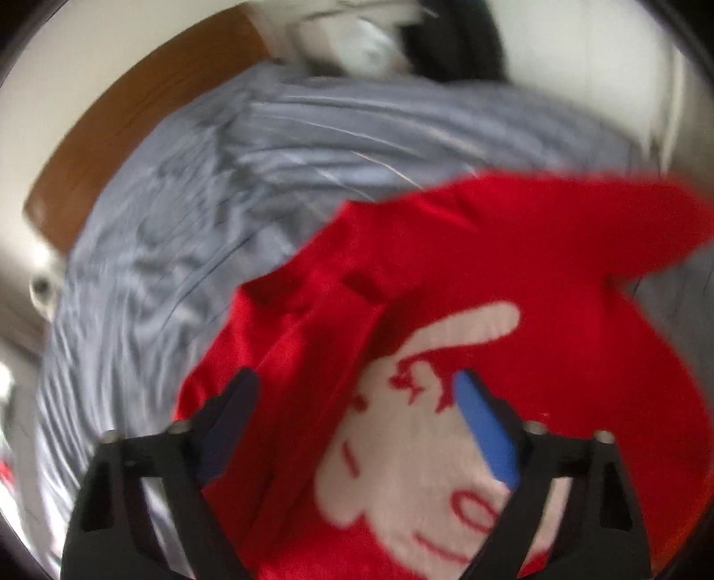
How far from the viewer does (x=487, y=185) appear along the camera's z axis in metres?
0.215

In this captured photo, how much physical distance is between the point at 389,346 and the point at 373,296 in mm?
40

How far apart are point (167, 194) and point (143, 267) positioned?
0.322m

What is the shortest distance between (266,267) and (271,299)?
1.57 inches

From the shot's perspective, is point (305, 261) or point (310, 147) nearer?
point (305, 261)

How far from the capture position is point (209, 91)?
96.0 centimetres

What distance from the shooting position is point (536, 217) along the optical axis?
0.185 meters

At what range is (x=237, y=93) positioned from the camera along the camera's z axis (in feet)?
2.953

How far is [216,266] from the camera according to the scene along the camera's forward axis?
0.281 meters

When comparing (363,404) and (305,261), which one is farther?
(305,261)

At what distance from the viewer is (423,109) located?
32.5 cm

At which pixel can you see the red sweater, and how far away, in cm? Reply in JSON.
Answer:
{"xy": [469, 321], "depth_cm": 16.7}

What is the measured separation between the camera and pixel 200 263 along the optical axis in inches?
11.73

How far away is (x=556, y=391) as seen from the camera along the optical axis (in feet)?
0.403

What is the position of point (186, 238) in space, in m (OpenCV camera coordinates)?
(-0.259, -0.088, 0.362)

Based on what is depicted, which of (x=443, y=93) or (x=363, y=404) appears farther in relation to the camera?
(x=443, y=93)

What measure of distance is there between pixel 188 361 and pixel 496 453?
10.49 inches

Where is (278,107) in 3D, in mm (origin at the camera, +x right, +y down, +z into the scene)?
(-204, -508, 599)
